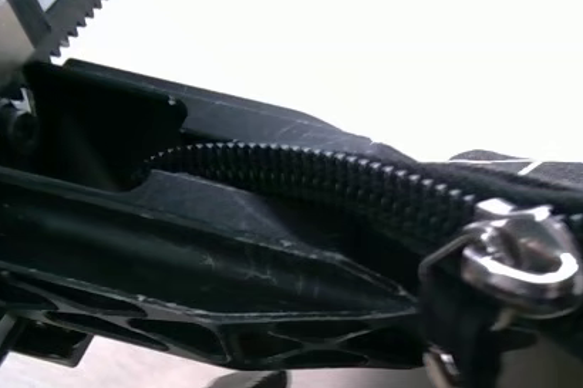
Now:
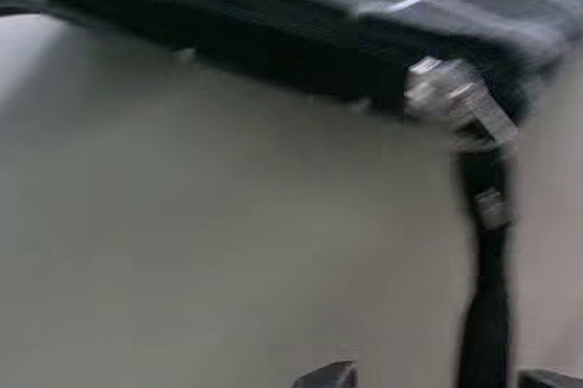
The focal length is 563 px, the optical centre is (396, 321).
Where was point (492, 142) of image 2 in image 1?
moved
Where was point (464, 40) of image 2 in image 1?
moved
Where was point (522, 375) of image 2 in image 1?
on the gripper
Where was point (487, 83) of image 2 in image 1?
moved
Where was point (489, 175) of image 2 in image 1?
moved
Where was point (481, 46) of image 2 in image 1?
moved
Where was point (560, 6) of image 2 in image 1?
out of view
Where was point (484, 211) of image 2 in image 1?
moved
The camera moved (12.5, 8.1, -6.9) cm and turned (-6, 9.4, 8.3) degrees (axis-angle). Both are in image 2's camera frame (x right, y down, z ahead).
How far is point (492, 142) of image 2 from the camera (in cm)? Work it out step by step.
Same point in image 1: it moved, so can't triangulate
Depth ≈ 9.6 cm
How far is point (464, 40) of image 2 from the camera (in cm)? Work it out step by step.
Same point in image 1: it moved, so can't triangulate
Depth ≈ 9.8 cm
